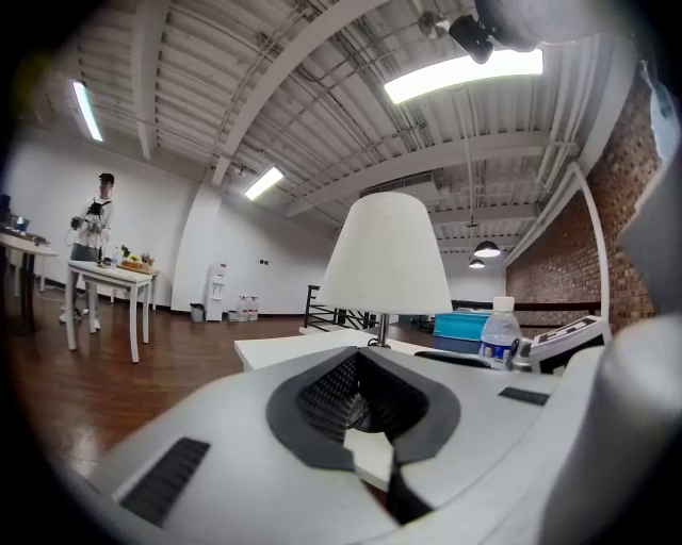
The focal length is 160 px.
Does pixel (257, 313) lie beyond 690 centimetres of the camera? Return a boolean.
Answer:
false
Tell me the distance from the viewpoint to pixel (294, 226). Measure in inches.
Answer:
approx. 154.1 inches
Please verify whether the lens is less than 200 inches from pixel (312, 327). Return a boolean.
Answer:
true
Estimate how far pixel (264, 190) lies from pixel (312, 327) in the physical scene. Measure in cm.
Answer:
approx. 248.3 centimetres
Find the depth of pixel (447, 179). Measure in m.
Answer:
approx. 2.182 metres
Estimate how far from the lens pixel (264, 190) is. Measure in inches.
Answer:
approx. 84.0 inches
